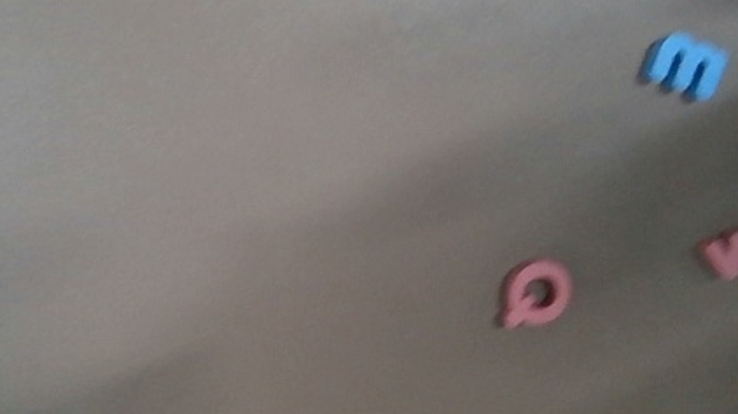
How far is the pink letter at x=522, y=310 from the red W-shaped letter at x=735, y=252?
4.8 inches
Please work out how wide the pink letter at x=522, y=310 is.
1.4 inches
